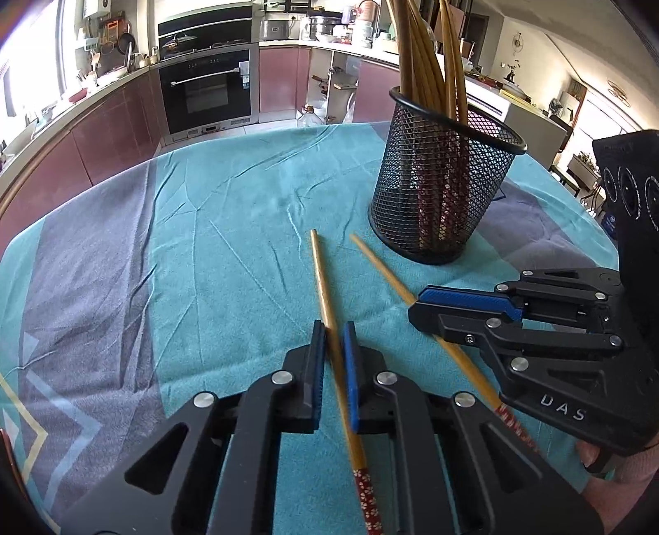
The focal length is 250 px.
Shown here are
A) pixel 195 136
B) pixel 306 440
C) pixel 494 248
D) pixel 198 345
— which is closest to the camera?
pixel 306 440

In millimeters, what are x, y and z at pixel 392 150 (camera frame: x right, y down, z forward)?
(36, -68, 136)

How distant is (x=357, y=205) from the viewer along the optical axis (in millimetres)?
192

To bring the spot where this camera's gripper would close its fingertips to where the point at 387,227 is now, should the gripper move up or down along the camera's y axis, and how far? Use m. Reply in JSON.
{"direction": "up", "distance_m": 0.060}

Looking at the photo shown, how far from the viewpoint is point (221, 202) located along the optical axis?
0.587 ft

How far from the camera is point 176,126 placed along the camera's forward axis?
63.86 inches

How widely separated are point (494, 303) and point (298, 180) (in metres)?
0.17

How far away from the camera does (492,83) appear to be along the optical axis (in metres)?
0.79

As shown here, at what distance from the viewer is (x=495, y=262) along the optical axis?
17.0cm

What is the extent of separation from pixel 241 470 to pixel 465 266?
0.576 ft

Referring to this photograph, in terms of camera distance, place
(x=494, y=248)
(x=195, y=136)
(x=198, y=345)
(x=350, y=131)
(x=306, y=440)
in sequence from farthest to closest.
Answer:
(x=195, y=136), (x=350, y=131), (x=494, y=248), (x=198, y=345), (x=306, y=440)

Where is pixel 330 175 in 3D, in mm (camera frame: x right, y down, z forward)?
(-2, -79, 214)

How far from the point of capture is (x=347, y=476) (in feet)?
0.27

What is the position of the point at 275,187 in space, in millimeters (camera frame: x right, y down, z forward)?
(-46, -64, 196)

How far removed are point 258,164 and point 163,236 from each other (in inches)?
4.32

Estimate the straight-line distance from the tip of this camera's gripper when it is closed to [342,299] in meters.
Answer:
0.02

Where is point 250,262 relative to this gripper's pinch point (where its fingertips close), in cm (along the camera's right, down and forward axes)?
(-4.9, -3.6, 1.8)

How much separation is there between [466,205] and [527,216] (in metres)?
0.17

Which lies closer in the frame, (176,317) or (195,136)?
(176,317)

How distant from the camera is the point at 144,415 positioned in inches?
3.27

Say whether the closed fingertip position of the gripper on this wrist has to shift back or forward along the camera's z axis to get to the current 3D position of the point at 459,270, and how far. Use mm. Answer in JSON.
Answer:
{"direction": "forward", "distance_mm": 31}

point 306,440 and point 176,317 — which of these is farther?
point 176,317

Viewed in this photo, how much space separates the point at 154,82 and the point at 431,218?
227.9 centimetres

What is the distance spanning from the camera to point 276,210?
0.18 meters

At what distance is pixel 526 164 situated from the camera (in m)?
0.33

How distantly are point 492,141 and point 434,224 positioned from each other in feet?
0.21
